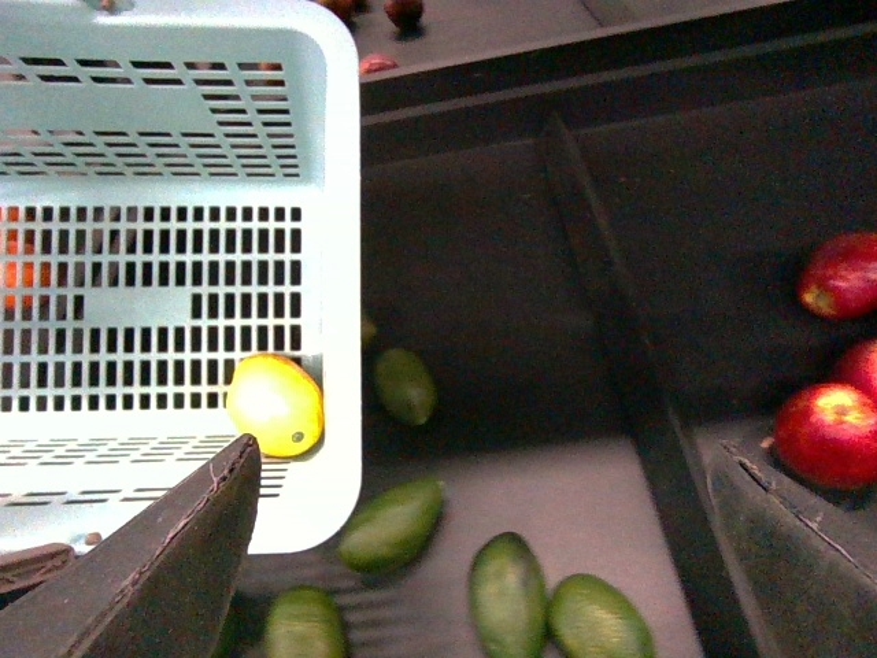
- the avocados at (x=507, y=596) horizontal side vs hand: right
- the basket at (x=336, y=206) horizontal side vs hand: left
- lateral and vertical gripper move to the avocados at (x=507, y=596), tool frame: right 0.041 m, then down 0.294 m
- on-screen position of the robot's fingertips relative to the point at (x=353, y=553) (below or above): above
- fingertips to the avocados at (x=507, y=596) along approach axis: 0.172 m
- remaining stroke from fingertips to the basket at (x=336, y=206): 0.194 m
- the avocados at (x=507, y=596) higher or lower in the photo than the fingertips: lower
